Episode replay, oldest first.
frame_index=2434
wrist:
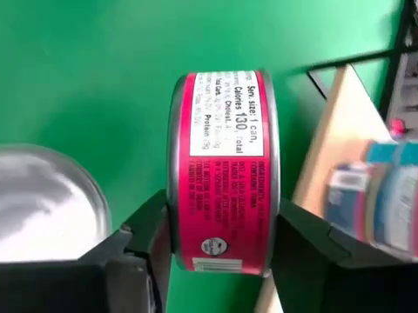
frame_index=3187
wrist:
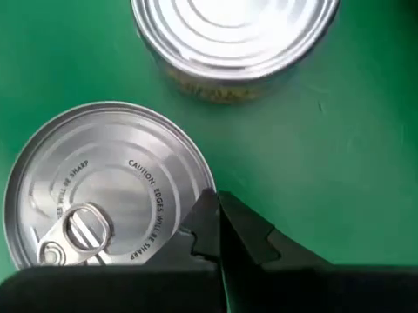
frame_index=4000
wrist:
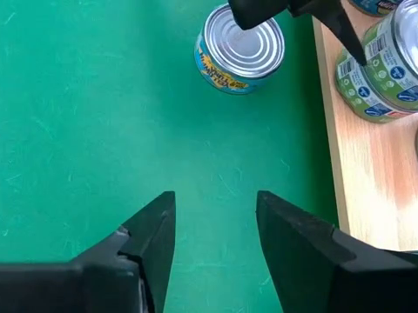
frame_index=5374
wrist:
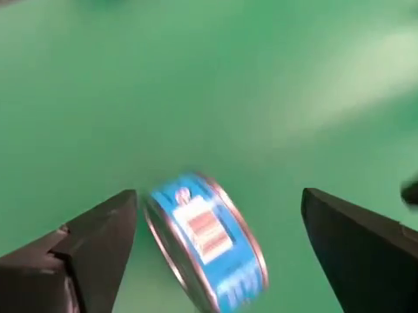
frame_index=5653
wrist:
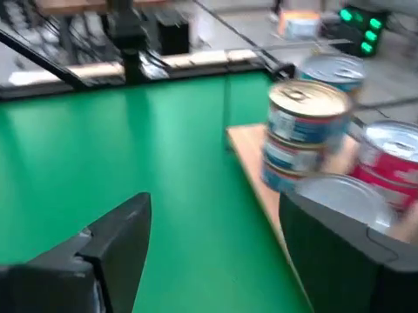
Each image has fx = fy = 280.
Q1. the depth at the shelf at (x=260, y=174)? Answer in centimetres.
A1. 40.0

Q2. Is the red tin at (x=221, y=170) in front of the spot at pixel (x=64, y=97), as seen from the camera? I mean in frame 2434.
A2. yes

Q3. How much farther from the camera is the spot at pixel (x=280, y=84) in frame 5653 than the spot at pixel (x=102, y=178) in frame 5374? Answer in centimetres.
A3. 15.1

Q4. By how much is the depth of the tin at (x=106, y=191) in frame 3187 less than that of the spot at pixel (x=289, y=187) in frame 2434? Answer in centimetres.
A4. 23.3

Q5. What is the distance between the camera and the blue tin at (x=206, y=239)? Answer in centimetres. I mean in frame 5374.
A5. 13.4

